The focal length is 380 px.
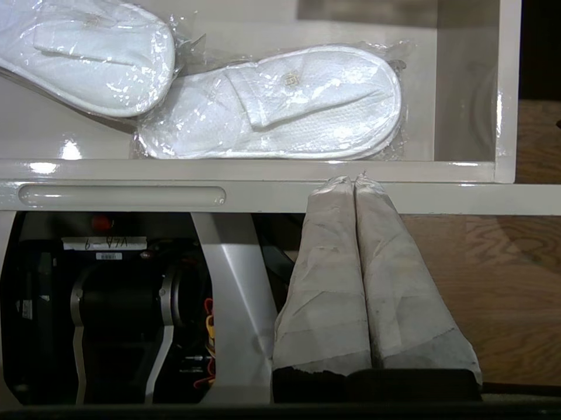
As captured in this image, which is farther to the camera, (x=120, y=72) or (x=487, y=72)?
(x=120, y=72)

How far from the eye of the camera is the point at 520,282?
0.754 meters

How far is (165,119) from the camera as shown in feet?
1.257

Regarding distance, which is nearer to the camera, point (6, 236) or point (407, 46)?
point (407, 46)

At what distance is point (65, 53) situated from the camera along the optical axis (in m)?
0.381

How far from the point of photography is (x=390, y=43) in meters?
0.385

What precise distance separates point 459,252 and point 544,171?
25.3 cm

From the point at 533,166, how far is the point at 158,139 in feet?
2.458

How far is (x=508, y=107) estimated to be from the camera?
24.0 centimetres

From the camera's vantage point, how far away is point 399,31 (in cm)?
38.3

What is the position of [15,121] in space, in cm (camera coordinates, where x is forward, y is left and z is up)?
(44.0, 28.9, 9.8)

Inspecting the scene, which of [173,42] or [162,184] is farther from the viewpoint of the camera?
[173,42]

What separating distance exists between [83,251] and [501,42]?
0.606m

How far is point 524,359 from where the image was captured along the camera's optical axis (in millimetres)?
762

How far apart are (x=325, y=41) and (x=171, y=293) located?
0.449 m

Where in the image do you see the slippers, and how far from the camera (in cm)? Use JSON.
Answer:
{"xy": [271, 105], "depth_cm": 36.6}

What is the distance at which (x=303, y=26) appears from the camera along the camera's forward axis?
39.6 centimetres

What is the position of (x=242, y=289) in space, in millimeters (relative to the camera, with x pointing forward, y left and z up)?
(565, 54, -119)
